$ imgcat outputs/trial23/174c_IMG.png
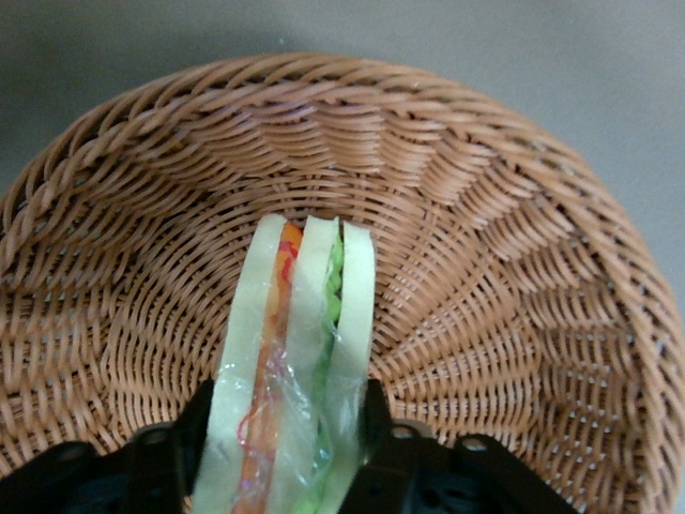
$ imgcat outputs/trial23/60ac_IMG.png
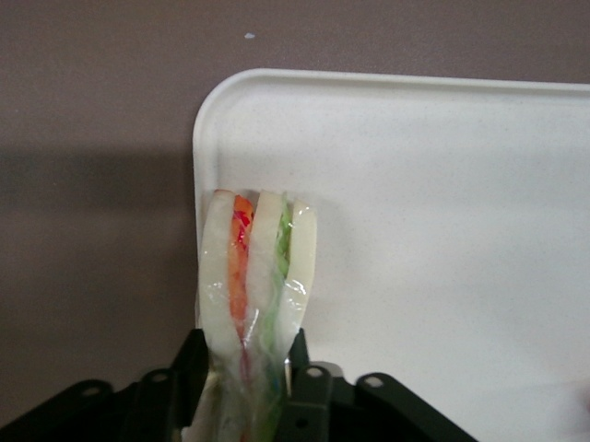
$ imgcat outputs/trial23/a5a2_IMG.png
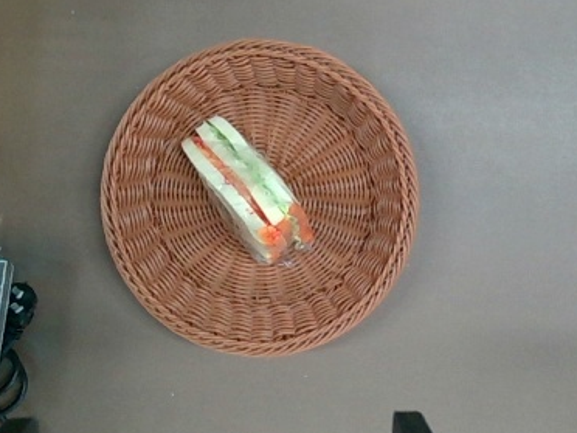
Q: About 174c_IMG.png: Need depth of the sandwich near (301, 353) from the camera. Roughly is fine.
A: 14 cm
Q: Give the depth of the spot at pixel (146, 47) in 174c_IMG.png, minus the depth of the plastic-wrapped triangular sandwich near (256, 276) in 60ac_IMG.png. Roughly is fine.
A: 4 cm
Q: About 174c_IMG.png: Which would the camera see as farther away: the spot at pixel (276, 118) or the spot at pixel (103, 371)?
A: the spot at pixel (103, 371)
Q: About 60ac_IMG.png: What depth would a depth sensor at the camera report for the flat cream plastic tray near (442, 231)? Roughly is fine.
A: 21 cm
